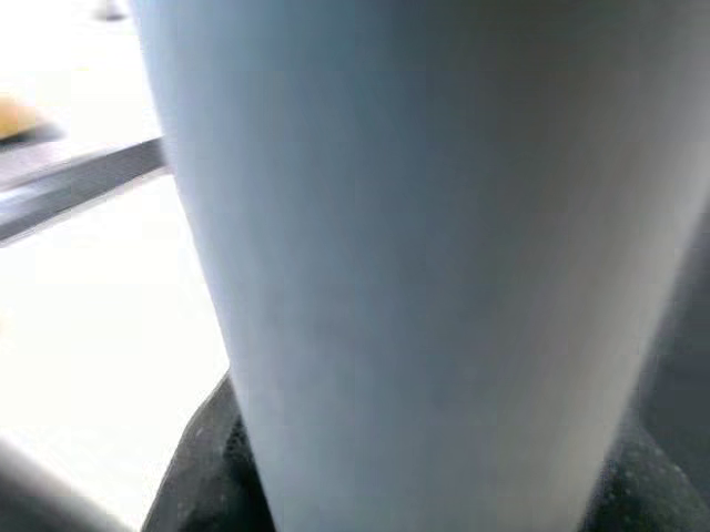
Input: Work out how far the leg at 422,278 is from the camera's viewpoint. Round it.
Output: About 2 inches.
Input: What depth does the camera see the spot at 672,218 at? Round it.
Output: About 2 inches.
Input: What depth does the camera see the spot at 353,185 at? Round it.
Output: About 2 inches.
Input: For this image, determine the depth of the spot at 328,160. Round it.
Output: About 2 inches.
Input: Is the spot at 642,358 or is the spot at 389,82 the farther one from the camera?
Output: The spot at 642,358.
